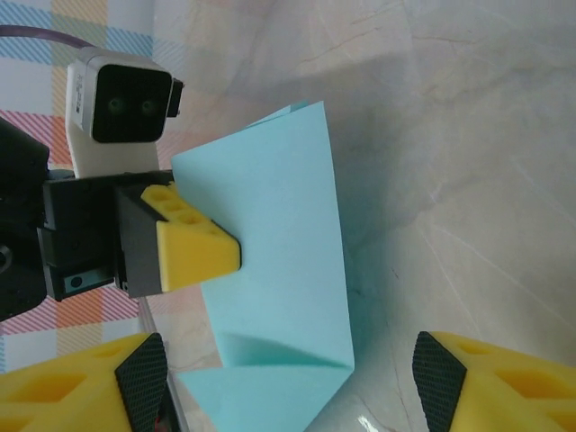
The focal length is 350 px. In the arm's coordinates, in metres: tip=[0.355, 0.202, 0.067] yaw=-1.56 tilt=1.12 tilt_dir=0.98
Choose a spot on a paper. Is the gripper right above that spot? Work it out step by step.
Paper: at (263, 180)
Going straight down, the gripper lands at: (430, 323)
Offset right in the picture ≈ -0.049 m
Offset up in the picture ≈ 0.055 m
Picture right, in the arm's axes = (cos(yaw), sin(yaw)) = (cos(-1.56), sin(-1.56)) = (0.011, -1.000)
Picture up, in the arm's axes = (-sin(yaw), cos(yaw)) = (1.000, 0.011)
Move = offset right * picture right + offset up * picture up = -0.049 * (0.011, -1.000) + 0.055 * (1.000, 0.011) = (0.054, 0.050) m
Goal = tip + move = (0.355, 0.202) + (0.054, 0.050) = (0.409, 0.252) m
Distance to move = sqrt(0.054^2 + 0.050^2) = 0.074 m
Lined up (within 0.02 m)? 0.074 >= 0.02, so no
